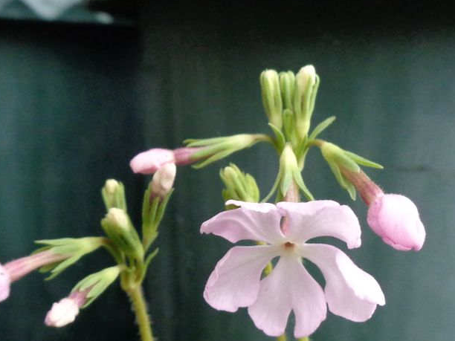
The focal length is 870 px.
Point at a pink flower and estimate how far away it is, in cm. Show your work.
Position in the image: (290, 267)
Edge pixels: (201, 230), (379, 287)
Span in pixels = √((379 - 201)² + (287 - 230)²) = 187 px
Physical span ≈ 3.0 cm
Distance = focal length · physical span / span in pixels = 870 · 3.0 / 187 = 14.0 cm
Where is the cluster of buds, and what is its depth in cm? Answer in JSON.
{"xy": [68, 252], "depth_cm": 15.3}
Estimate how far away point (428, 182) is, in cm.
18.6
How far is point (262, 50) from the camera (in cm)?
19.5
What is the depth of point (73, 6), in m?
0.278
